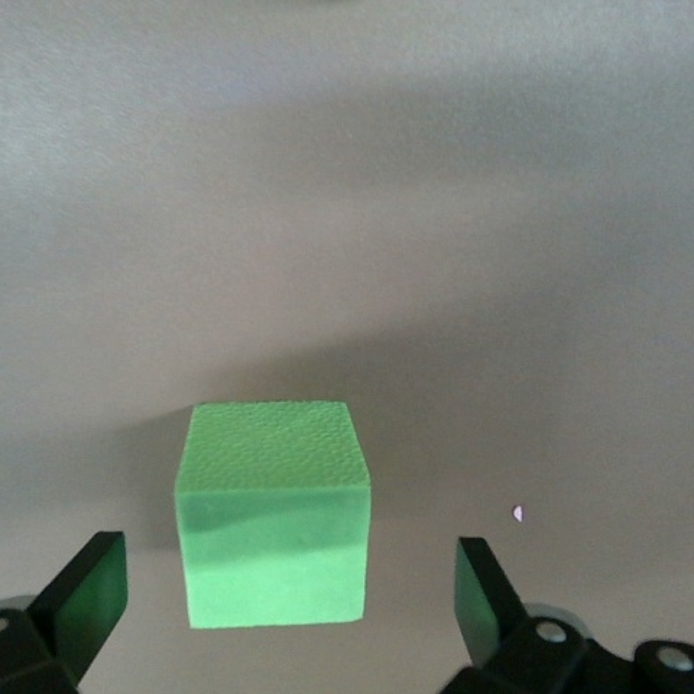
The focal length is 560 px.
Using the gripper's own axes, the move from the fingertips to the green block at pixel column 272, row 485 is 0.7 cm left, 2.0 cm up and 1.2 cm forward.
